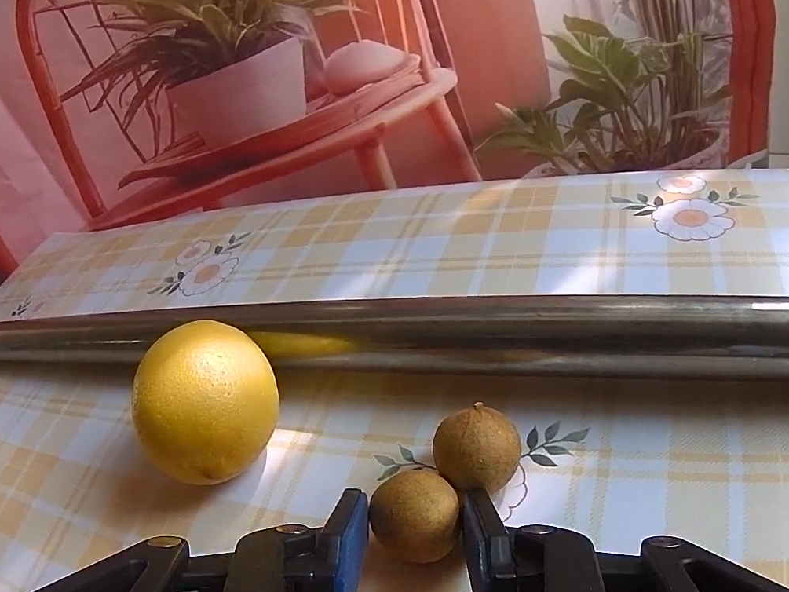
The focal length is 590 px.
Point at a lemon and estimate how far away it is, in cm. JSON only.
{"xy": [203, 403], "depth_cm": 18.3}
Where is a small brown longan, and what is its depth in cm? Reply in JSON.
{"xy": [414, 526], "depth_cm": 13.9}
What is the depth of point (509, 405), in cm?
20.2
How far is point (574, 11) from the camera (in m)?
0.565
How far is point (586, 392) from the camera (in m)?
0.196
